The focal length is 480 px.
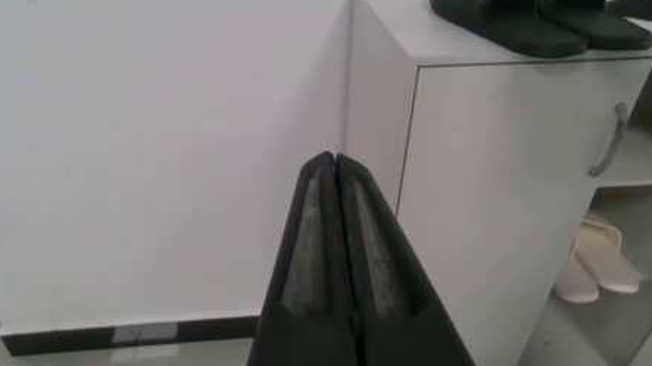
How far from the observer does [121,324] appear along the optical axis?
30.28 inches

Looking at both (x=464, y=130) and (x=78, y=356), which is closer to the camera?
(x=464, y=130)

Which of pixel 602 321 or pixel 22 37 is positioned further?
pixel 602 321

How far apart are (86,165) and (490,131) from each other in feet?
1.57

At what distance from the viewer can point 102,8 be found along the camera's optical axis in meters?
0.48

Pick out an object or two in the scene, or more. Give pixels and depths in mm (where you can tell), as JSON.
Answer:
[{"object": "black slippers", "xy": [540, 11], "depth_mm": 403}, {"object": "door handle", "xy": [614, 141]}, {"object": "white cabinet", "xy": [378, 96], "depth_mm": 452}, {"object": "cream slippers", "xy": [601, 262], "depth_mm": 631}]

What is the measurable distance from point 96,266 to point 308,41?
453mm

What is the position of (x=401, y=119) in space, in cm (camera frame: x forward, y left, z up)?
(39.3, -6.0, 5.1)

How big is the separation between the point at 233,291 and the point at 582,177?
52.8cm

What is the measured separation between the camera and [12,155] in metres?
0.57

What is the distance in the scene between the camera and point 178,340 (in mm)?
805

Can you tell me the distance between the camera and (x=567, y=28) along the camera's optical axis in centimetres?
37.9

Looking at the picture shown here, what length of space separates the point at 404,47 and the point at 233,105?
0.27 meters

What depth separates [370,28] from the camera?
1.524 ft

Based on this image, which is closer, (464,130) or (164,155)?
(464,130)

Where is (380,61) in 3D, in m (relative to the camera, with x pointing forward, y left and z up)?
(0.438, -0.048, 0.110)

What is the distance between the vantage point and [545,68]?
37.7 centimetres

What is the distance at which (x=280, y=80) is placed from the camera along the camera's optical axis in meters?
0.56
